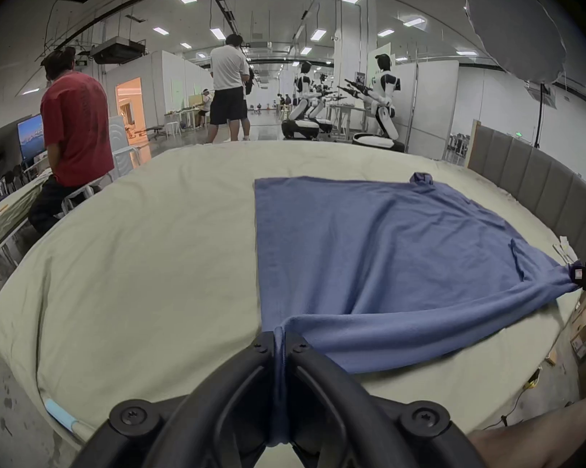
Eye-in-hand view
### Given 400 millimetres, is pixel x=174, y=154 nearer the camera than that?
No

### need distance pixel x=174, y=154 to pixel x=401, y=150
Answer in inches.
106.9 inches

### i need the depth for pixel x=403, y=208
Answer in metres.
0.378 metres

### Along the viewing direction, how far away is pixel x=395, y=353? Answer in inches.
5.0 inches

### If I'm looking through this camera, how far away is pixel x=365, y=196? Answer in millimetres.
401 millimetres

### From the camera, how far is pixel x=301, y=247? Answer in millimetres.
263 millimetres

